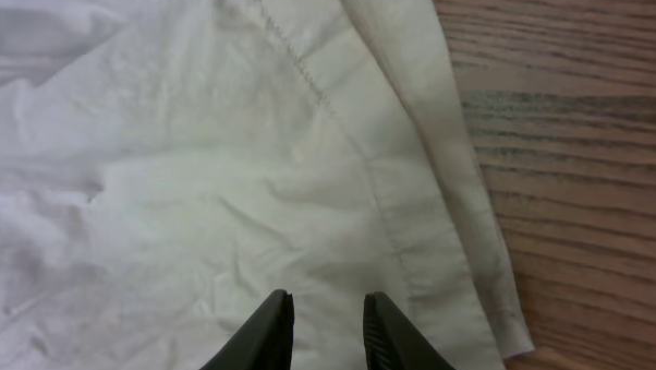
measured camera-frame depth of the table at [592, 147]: 152 mm
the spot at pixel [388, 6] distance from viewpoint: 168 mm
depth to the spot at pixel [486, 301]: 169 mm
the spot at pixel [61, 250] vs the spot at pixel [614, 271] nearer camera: The spot at pixel [614, 271]
